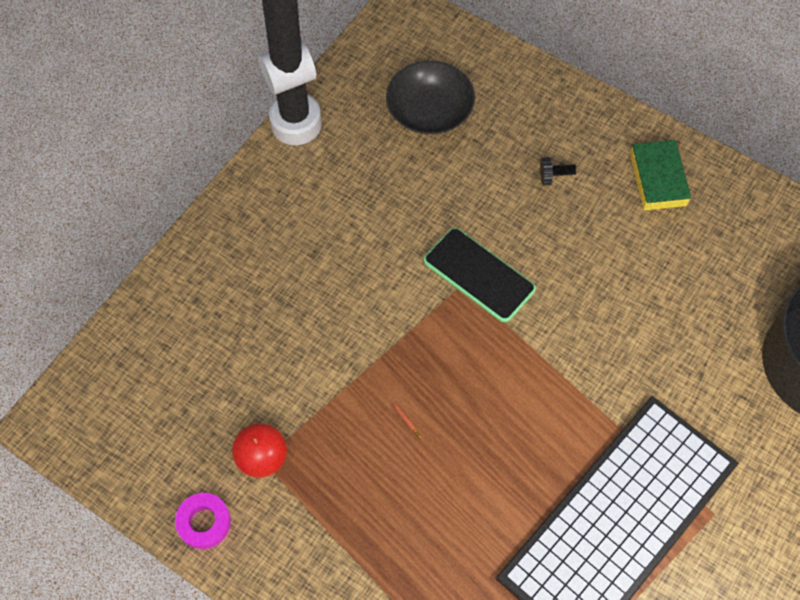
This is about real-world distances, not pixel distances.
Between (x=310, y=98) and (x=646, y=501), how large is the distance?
0.707 m

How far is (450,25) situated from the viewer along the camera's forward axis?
160.5 centimetres

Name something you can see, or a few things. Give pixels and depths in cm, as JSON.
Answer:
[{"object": "keyboard", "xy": [621, 512], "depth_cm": 126.7}, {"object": "bowl", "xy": [430, 97], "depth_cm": 154.4}]

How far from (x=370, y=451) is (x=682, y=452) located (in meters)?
0.377

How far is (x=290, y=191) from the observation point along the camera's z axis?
58.39 inches

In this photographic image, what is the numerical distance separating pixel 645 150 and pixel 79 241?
119.1 cm

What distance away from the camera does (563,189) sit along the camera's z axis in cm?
148.1

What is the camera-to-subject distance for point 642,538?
4.114ft

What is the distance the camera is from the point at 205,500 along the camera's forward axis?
1.278 m

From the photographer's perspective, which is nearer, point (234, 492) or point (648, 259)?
point (234, 492)

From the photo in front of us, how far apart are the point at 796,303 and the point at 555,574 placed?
47.1 centimetres

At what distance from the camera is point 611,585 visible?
1.234 meters

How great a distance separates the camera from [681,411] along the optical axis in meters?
1.341

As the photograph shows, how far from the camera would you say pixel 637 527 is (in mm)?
1259

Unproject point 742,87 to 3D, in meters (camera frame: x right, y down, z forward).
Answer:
(0.732, -0.454, 2.302)

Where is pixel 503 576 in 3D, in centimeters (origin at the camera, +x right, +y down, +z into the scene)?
(11.9, 31.8, 123.9)

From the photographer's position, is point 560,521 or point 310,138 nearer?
point 560,521

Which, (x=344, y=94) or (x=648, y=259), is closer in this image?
(x=648, y=259)
